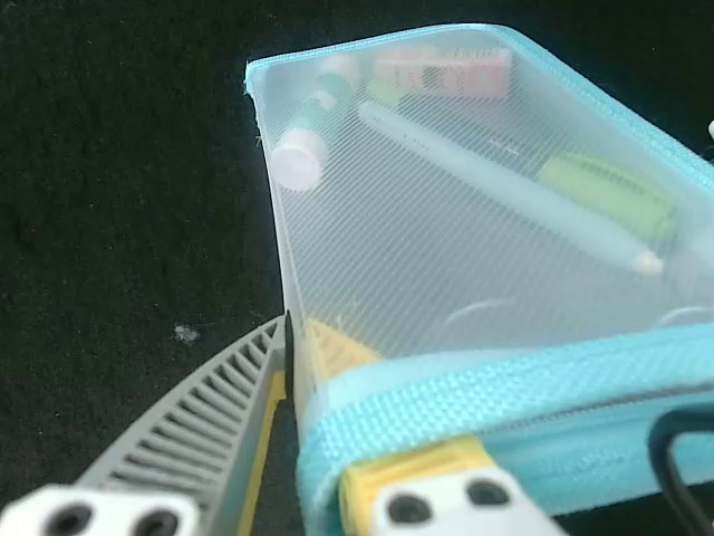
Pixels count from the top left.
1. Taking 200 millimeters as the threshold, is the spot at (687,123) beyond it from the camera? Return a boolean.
true
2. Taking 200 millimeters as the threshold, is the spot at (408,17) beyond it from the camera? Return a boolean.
true
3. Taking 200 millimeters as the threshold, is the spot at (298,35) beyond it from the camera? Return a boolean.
true
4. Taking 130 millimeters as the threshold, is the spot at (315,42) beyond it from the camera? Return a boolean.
true
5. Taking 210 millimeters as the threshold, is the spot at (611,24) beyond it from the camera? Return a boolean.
true
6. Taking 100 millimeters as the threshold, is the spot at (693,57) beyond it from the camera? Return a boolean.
true
